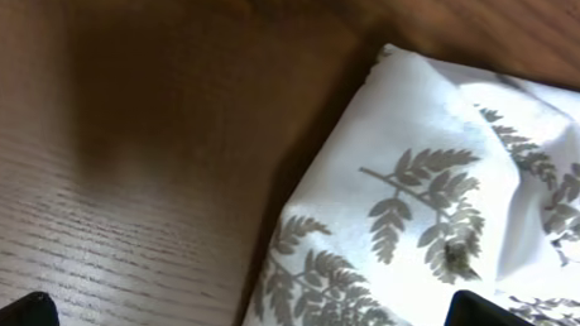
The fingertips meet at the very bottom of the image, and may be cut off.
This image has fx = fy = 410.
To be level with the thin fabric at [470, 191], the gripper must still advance 2 inches.
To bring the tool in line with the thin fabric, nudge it right.
